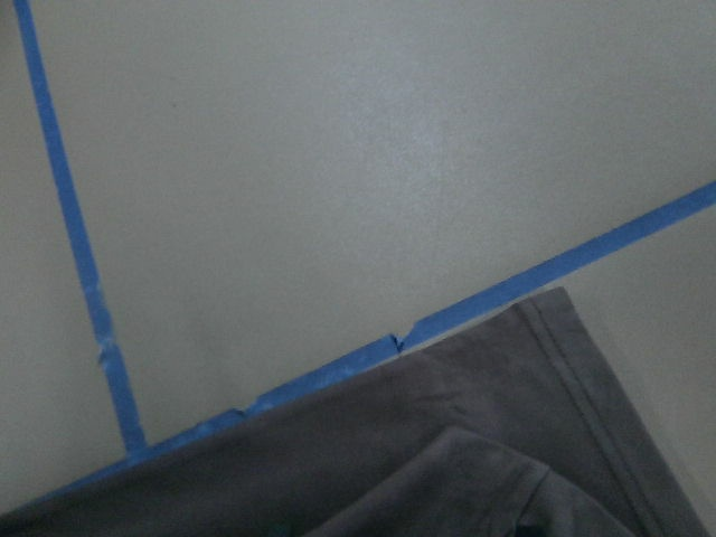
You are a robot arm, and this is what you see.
Need to know how much deeper the spot at (x=549, y=73) is than the spot at (x=538, y=257). Answer: 1.6 inches
Where along the depth axis is the spot at (x=492, y=75), counting from the camera? Answer: 11.4 inches
Depth reading at the spot at (x=272, y=223)? Answer: 10.7 inches
how far away is the spot at (x=99, y=308) from the camera in this shot Answer: 10.4 inches
How much is the distance from the spot at (x=275, y=431) to the spot at (x=538, y=257)? Answer: 5.7 inches
How far from the camera would you say the spot at (x=275, y=431) is? Answer: 9.0 inches
The spot at (x=252, y=216) is how far from the camera? Answer: 10.8 inches
